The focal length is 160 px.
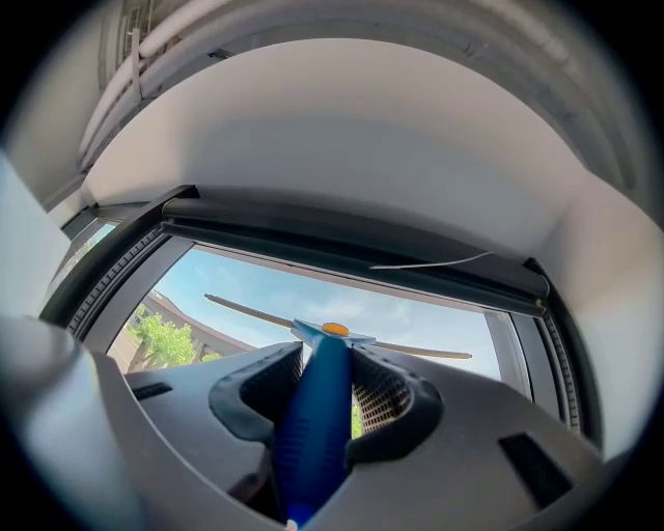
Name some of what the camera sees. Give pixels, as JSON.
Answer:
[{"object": "single squeegee", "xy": [315, 425]}]

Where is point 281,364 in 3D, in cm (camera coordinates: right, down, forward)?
(-2.4, 5.2, 7.3)

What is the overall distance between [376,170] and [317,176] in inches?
3.70

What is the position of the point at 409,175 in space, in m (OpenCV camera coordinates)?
(0.127, -0.140, 0.204)

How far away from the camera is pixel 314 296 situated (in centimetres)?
30.7

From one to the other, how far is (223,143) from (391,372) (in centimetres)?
38.5

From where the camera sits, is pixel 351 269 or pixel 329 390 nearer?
pixel 329 390

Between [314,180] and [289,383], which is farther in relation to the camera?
[314,180]

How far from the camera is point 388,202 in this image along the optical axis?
0.24 metres

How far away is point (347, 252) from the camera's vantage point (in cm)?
18.8

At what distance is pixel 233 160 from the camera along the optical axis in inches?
9.27

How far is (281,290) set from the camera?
0.31 meters

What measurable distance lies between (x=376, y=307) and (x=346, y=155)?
10.77 inches

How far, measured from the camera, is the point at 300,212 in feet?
0.73

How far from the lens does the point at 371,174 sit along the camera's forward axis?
218mm

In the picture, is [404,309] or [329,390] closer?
[329,390]

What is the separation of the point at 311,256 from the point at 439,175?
23.0cm

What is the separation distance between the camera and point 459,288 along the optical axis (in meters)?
0.17
